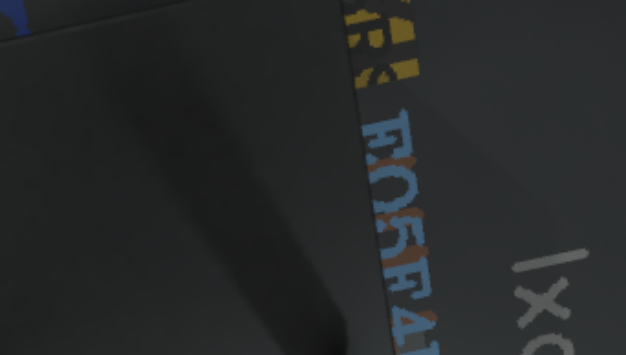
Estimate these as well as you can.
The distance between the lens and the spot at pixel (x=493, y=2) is 18.7 centimetres.
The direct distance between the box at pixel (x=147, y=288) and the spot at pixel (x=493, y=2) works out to 11.6 centimetres.
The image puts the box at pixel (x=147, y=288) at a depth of 13.1 centimetres.
